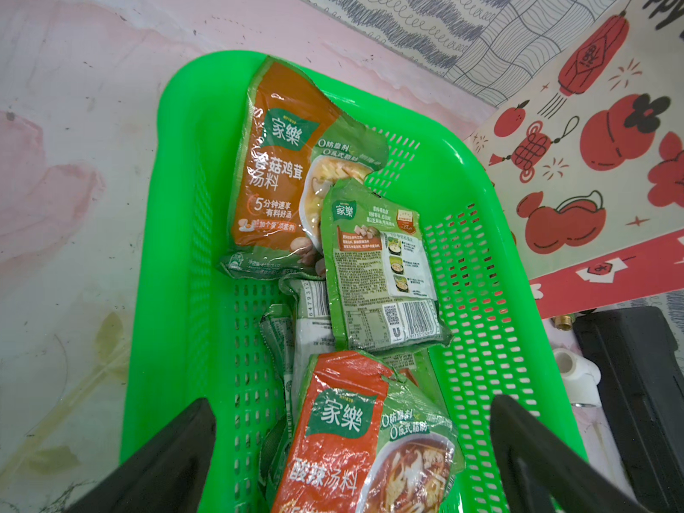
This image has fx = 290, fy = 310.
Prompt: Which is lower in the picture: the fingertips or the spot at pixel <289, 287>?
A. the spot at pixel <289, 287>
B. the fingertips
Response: B

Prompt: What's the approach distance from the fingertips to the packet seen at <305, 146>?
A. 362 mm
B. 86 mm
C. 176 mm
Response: C

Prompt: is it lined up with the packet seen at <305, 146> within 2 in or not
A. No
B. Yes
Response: A

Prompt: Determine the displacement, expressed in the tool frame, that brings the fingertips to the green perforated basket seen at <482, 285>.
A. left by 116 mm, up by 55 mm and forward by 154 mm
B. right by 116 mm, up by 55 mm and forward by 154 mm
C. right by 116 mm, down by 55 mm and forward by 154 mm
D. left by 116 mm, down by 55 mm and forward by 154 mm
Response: C

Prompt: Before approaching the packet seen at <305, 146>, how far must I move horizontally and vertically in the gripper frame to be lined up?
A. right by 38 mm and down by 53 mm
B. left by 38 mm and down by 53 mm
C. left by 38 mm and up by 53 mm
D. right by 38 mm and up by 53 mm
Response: C

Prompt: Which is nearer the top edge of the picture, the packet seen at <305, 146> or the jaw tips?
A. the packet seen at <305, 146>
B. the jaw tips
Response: A

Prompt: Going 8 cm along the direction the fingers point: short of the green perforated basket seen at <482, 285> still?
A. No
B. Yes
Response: B

